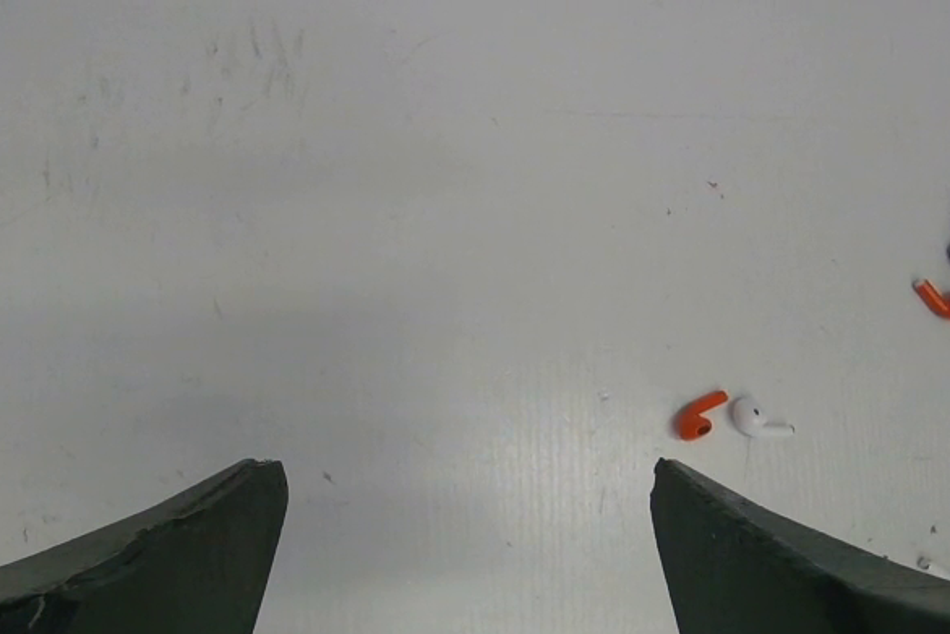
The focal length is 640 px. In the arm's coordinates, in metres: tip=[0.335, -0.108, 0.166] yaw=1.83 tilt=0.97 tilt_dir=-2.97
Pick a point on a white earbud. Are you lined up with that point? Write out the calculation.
White earbud: pixel (751, 422)
Going straight down, the gripper lands at: (424, 460)
Error right in the image ≈ 0.159 m
Error up in the image ≈ 0.019 m
Image right, in the arm's axes = (cos(yaw), sin(yaw)) = (cos(1.83), sin(1.83)) = (-0.256, 0.967)
Image up, in the arm's axes = (-sin(yaw), cos(yaw)) = (-0.967, -0.256)
Move = error right × image right + error up × image up = 0.159 × (-0.256, 0.967) + 0.019 × (-0.967, -0.256) = (-0.059, 0.149) m
Target = tip + move = (0.335, -0.108) + (-0.059, 0.149) = (0.276, 0.041) m
Length of the move = √((-0.059)² + 0.149²) = 0.160 m
Lined up (within 0.02 m)? 0.160 ≥ 0.02, so no
